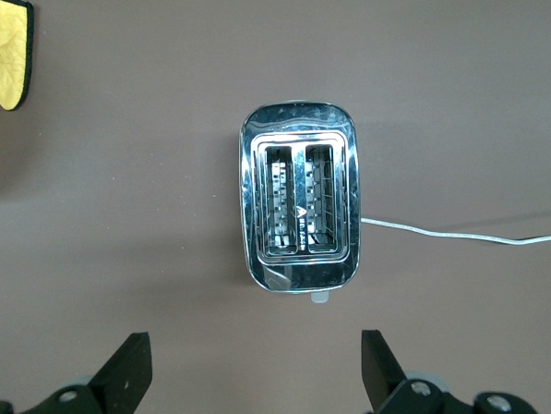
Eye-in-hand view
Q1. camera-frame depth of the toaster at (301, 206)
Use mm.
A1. 461mm

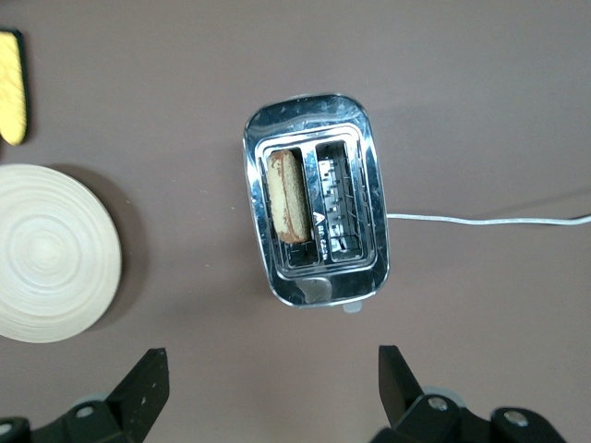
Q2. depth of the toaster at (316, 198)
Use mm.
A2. 418mm

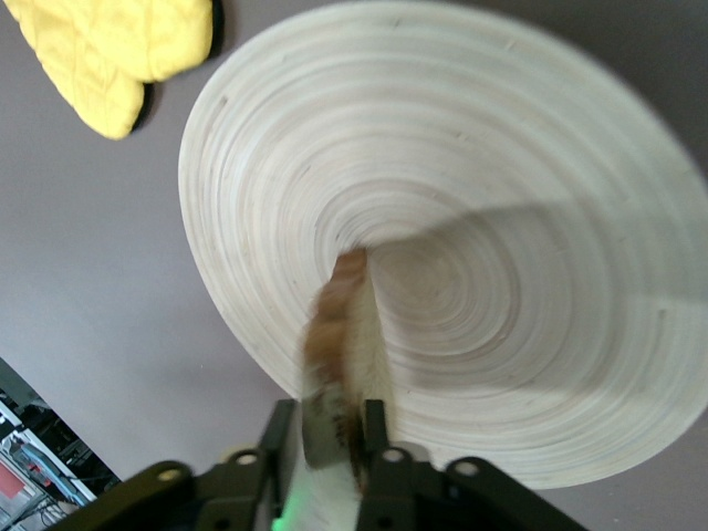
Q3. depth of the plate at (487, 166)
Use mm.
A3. 193mm

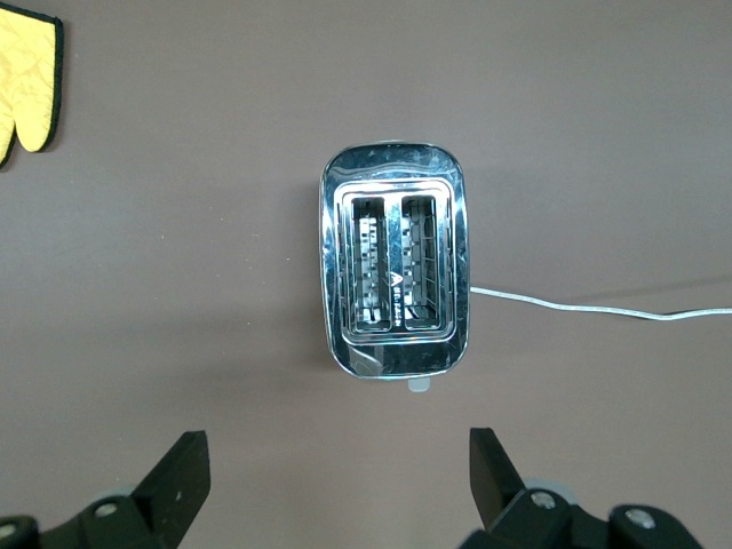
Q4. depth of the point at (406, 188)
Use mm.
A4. 452mm

